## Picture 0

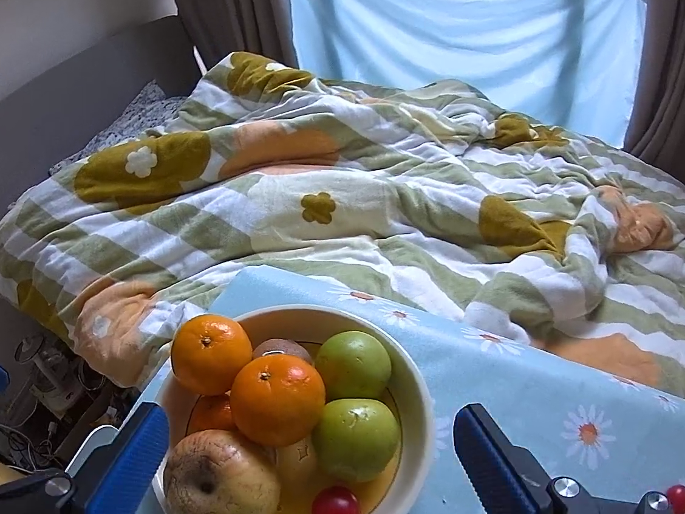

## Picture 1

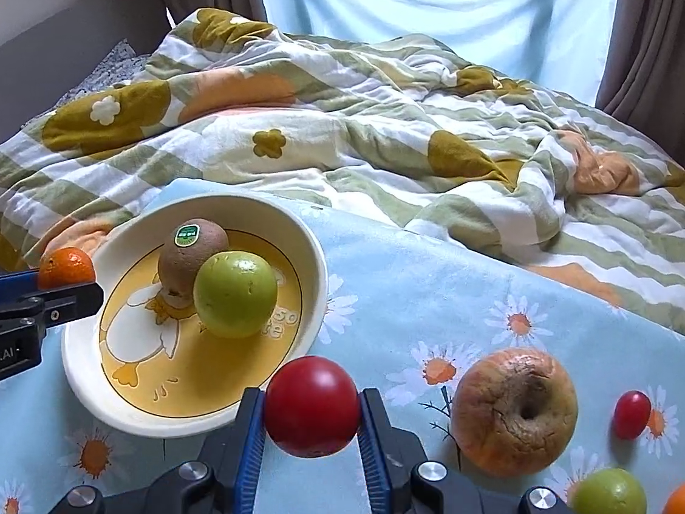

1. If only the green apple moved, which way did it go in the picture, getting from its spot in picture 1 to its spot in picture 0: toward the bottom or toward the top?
toward the bottom
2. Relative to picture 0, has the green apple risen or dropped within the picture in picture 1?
risen
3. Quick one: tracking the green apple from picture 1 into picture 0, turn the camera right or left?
right
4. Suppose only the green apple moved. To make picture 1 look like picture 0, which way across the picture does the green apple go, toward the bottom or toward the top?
toward the bottom
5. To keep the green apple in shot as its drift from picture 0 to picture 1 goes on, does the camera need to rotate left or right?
left
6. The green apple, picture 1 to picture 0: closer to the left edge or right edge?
right edge
